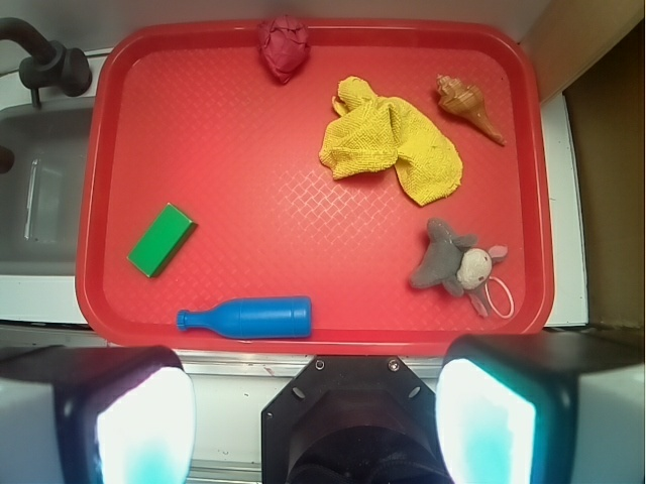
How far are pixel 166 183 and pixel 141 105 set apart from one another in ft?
0.284

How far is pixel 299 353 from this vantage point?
11.04 inches

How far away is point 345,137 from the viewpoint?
10.72 inches

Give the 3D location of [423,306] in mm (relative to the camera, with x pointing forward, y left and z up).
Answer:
(293, -103, -52)

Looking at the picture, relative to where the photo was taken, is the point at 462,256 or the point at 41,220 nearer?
the point at 462,256

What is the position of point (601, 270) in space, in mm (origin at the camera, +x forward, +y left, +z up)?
(280, -267, -22)

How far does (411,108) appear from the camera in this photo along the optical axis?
282 millimetres

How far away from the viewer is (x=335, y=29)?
0.311 metres

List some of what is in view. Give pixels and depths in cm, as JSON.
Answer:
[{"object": "blue toy bottle", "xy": [248, 318], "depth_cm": 26.9}, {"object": "green block", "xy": [162, 239], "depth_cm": 29.3}, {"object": "red tray", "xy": [242, 140], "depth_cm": 31.4}, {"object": "yellow cloth", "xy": [393, 140], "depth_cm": 26.9}, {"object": "grey faucet", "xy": [46, 59], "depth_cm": 29.2}, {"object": "grey stuffed animal", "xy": [456, 260], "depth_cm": 26.6}]

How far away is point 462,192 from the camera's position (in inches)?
11.88

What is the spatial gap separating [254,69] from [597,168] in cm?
33.6

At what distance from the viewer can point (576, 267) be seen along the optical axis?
0.294 m

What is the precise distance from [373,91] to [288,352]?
254 millimetres

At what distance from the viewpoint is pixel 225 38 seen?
0.319 metres

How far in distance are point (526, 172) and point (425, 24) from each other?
0.560ft

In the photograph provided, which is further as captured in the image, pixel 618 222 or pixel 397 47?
pixel 397 47

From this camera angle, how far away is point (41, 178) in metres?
0.323
